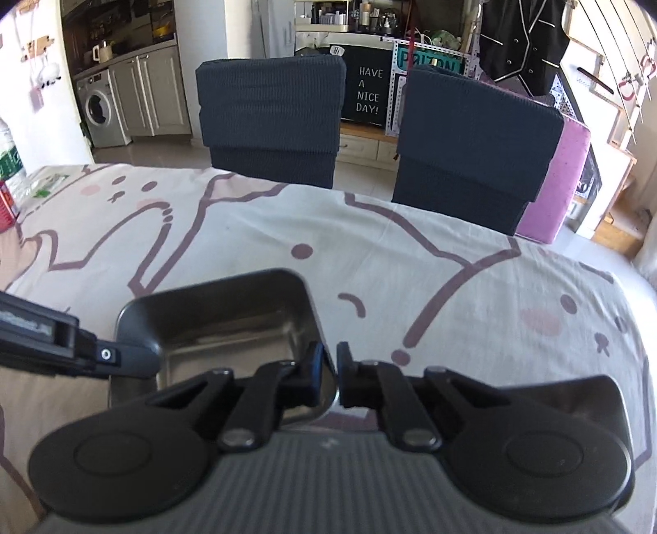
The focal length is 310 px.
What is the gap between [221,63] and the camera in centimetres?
58.7

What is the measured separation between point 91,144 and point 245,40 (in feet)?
7.411

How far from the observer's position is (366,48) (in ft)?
4.462

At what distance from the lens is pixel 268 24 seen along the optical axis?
1640mm

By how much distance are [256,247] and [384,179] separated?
64.54 inches

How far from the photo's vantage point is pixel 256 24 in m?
1.576

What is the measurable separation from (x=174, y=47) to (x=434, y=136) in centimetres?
209.9

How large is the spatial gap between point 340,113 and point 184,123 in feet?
6.626

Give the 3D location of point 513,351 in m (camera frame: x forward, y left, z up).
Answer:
(0.214, -0.153, -0.060)

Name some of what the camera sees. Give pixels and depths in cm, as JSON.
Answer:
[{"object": "shallow rectangular stainless-steel tray", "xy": [222, 329], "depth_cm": 19.9}]

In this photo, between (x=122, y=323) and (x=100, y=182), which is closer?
(x=122, y=323)

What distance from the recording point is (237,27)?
144.6 centimetres

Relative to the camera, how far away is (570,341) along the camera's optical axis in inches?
8.49

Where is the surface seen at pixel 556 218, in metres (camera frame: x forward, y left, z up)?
(1.363, -1.301, 0.341)

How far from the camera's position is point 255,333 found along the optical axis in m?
0.201

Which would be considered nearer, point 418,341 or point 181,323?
point 181,323

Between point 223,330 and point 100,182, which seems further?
point 100,182

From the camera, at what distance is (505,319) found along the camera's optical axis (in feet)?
0.768
